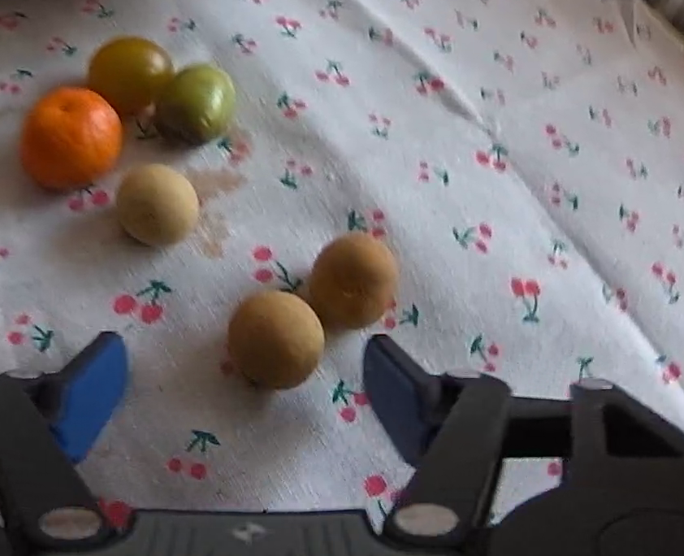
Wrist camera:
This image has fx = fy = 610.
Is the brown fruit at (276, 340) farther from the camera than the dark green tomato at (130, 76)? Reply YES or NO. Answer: NO.
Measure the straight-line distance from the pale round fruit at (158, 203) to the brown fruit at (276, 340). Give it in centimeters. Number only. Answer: 5.7
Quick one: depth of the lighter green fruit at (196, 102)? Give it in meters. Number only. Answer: 0.198
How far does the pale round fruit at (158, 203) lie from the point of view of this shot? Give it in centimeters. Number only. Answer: 17.3
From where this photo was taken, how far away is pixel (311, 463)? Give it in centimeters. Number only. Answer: 16.4
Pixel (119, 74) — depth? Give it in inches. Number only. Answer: 7.8
